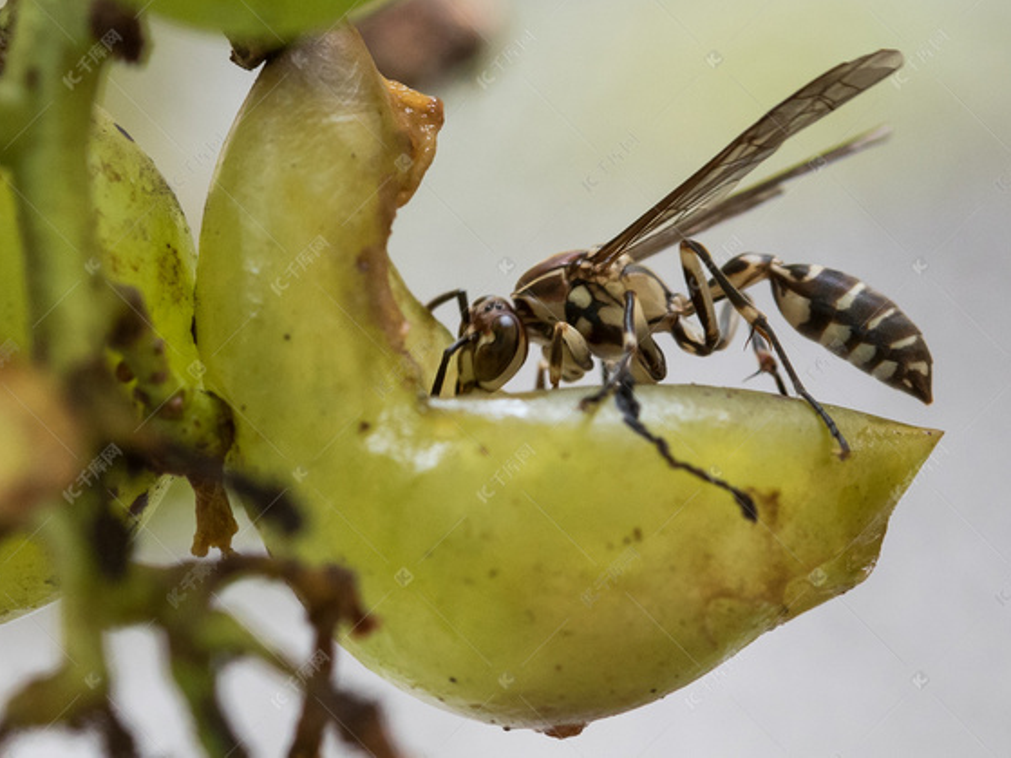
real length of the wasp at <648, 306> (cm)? 2
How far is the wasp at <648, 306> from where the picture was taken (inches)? 3
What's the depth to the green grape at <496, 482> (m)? 0.06
